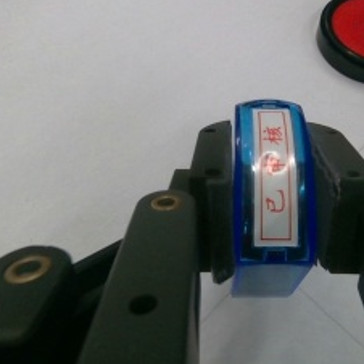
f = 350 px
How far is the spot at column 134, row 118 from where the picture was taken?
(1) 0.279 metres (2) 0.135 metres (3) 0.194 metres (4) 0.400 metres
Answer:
(3) 0.194 metres
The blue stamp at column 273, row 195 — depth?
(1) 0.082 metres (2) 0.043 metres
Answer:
(1) 0.082 metres
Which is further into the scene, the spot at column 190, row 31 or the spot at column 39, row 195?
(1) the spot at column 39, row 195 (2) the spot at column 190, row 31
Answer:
(2) the spot at column 190, row 31
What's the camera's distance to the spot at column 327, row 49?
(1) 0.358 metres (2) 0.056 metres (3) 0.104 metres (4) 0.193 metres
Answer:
(4) 0.193 metres
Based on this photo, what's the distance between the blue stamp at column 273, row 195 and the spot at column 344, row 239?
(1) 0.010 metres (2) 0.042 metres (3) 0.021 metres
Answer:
(3) 0.021 metres
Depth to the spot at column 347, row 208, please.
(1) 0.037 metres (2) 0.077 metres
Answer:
(2) 0.077 metres
